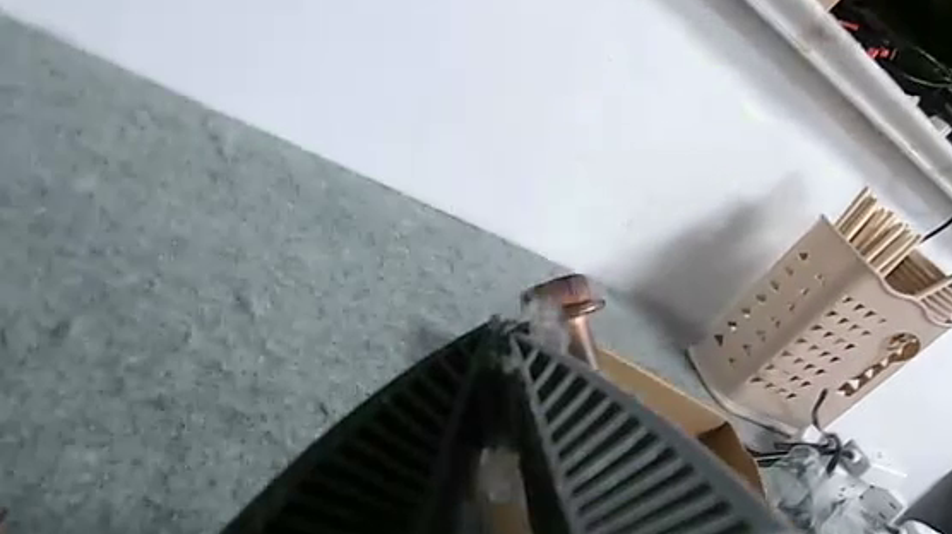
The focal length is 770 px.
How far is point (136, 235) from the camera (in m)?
0.316
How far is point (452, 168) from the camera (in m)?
0.522
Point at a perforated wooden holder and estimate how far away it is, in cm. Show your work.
Position in the image: (819, 326)
Edges: (738, 410), (882, 276)
Size in the image = √((882 - 738)² + (410 - 276)²) = 197 px
Actual size ≈ 15.8 cm
Distance from the camera = focal length · actual size / size in the image = 770 · 15.8 / 197 = 61.8 cm
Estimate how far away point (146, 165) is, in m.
0.356
